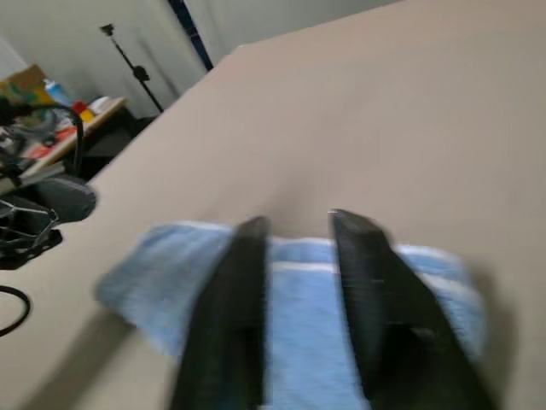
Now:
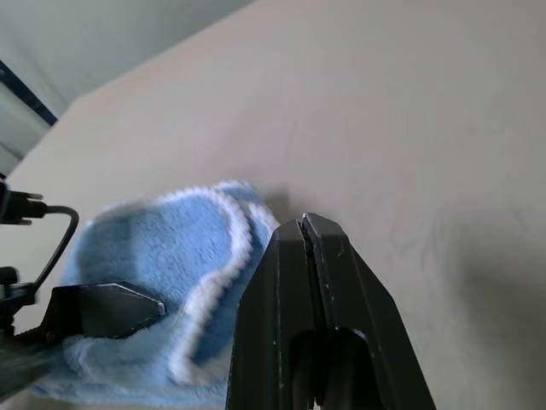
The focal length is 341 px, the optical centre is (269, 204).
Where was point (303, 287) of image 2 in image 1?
on the gripper
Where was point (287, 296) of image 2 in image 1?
on the gripper
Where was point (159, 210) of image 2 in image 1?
hidden
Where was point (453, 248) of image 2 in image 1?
out of view
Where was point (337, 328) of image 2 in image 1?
on the gripper
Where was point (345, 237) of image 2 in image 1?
on the gripper
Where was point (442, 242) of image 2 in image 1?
out of view
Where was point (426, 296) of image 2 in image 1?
out of view
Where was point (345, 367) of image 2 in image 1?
on the gripper
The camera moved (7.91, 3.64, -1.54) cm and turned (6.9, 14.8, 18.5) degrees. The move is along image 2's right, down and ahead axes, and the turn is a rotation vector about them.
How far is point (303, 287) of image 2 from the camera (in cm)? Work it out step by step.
Same point in image 1: it moves with the camera, so can't triangulate
Depth by eye ~ 6.5 cm
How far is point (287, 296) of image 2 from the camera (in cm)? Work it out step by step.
Same point in image 1: it moves with the camera, so can't triangulate
Depth by eye ~ 6.3 cm
